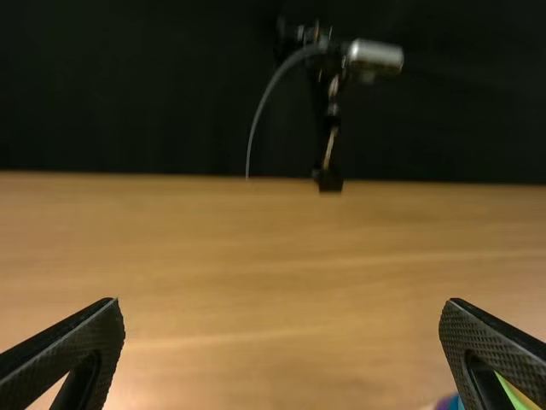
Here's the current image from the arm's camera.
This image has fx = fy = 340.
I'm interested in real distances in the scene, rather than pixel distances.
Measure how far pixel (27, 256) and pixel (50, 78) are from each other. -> 32.7 centimetres
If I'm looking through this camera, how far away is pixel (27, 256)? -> Roughly 41.8 centimetres.
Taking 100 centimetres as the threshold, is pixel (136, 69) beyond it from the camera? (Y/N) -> N
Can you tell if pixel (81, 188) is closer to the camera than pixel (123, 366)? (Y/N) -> N
